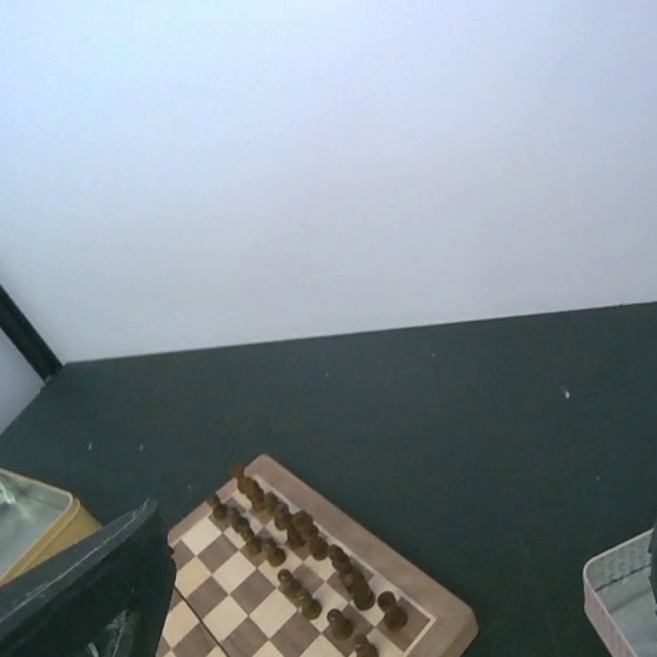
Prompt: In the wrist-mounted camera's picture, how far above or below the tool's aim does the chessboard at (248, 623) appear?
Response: Looks like 12.7 inches down.

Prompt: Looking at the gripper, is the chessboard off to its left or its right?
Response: Easy: left.

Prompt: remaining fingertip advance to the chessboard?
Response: About 9.0 inches, forward only.

